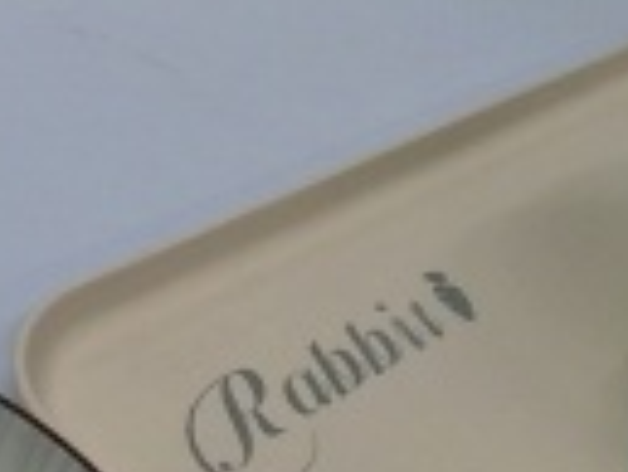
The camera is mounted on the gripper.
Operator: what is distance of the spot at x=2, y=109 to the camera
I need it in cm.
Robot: The camera is separated from the spot at x=2, y=109 by 33.6 cm.
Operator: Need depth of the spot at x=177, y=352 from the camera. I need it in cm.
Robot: The range from the camera to the spot at x=177, y=352 is 25.6 cm.
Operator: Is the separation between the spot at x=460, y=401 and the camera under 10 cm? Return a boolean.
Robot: False
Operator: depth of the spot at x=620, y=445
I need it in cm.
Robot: The spot at x=620, y=445 has a depth from the camera of 26.5 cm.
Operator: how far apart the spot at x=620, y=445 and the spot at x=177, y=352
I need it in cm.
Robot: As the crow flies, the spot at x=620, y=445 to the spot at x=177, y=352 is 10.2 cm.
